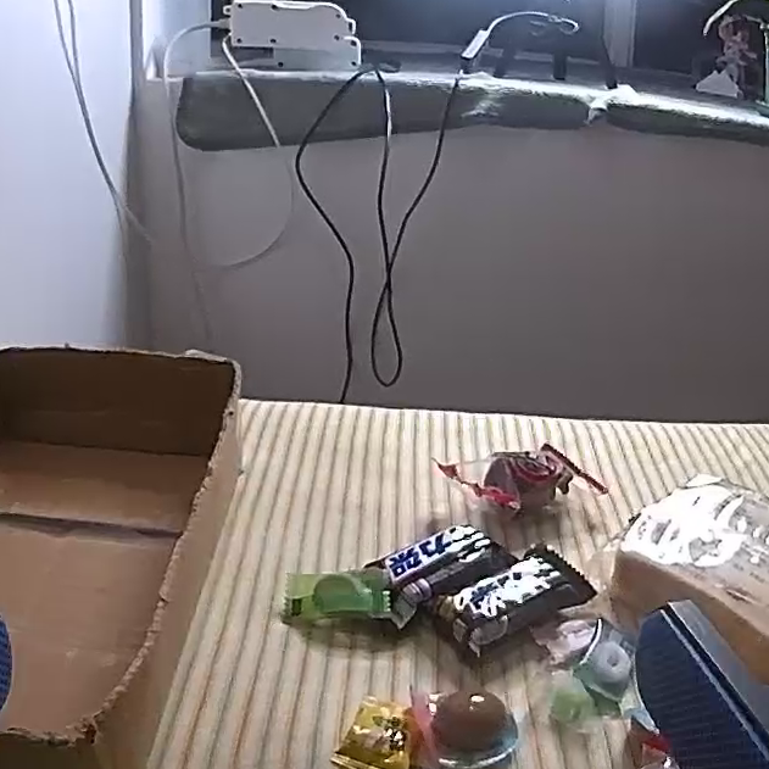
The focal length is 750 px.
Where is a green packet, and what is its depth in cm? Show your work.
Pixel: (315, 595)
Endpoints: (283, 598), (390, 592)
Apparent size = √((390 - 283)² + (598 - 592)²) = 107 px
Actual size ≈ 4.8 cm
Depth = focal length · actual size / apparent size = 750 · 4.8 / 107 = 33.6 cm
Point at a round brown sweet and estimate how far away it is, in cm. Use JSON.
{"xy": [471, 722], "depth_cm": 25.7}
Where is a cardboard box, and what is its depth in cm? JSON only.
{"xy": [65, 491], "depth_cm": 39.7}
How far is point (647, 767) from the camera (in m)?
0.223
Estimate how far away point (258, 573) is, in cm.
35.4
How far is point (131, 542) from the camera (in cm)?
36.2
